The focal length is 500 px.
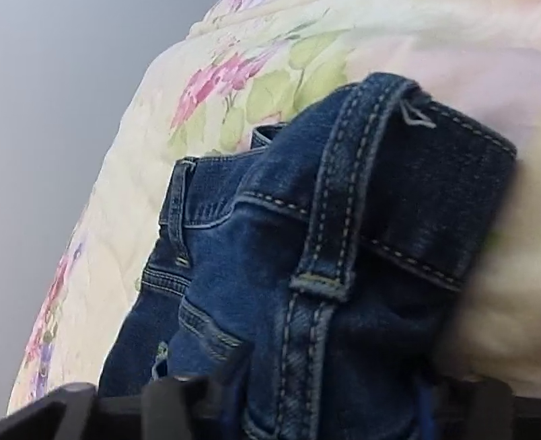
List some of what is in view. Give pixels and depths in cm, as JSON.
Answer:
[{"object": "waistband", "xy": [402, 189], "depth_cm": 10.4}]

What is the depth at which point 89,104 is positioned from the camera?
1927 mm

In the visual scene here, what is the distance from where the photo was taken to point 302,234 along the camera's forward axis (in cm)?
11.0

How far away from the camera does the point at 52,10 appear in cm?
180.8

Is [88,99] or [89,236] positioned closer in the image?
[89,236]

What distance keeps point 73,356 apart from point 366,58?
47.9 centimetres

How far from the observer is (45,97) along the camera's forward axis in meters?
1.854

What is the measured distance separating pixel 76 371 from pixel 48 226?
5.194 ft

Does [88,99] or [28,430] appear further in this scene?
[88,99]

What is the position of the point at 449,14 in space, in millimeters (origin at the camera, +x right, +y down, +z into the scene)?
(93, -112, 241)

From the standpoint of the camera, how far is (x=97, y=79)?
1923 millimetres

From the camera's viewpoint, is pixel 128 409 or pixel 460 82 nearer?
pixel 128 409

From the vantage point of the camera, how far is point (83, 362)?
1.610 ft

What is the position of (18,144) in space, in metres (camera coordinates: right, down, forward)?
(-1.028, -0.305, 1.840)

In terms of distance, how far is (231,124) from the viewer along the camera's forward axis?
31.6cm

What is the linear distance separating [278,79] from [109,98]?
1.838 meters

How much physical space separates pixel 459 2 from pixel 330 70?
8.2 centimetres

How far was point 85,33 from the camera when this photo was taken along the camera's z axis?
73.87 inches
